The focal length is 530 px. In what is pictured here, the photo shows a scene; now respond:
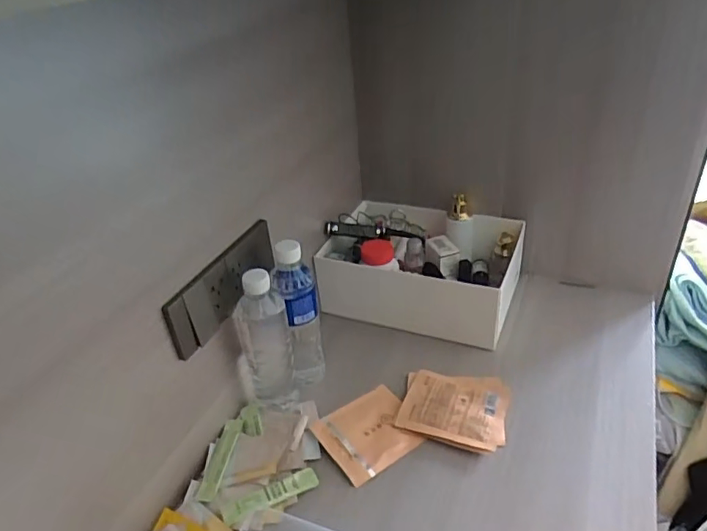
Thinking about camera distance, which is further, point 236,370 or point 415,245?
point 415,245

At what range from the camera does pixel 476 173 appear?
976mm

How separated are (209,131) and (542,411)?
0.557 meters

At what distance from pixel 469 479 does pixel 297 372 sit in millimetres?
276

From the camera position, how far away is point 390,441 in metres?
0.667

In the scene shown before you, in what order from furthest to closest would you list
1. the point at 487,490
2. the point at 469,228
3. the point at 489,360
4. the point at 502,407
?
the point at 469,228 > the point at 489,360 > the point at 502,407 > the point at 487,490

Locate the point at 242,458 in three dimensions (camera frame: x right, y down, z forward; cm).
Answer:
(-13.4, 23.1, 63.9)

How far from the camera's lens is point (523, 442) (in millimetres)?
663

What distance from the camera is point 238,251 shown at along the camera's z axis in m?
0.645

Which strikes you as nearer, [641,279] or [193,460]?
[193,460]

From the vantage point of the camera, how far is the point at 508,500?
61.6cm

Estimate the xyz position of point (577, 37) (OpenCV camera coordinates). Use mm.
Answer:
(336, -341, 807)

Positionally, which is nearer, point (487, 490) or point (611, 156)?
point (487, 490)

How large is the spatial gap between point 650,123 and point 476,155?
0.934ft

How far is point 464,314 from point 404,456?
0.231 meters

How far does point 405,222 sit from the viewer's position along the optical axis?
943 mm

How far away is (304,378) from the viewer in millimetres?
768

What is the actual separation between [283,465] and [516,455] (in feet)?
0.924

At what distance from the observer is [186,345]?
23.11 inches

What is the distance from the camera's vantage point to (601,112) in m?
0.915

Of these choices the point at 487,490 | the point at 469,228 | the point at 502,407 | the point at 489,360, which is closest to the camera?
the point at 487,490

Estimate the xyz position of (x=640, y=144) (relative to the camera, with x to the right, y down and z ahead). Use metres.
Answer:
(0.478, -0.202, 0.898)
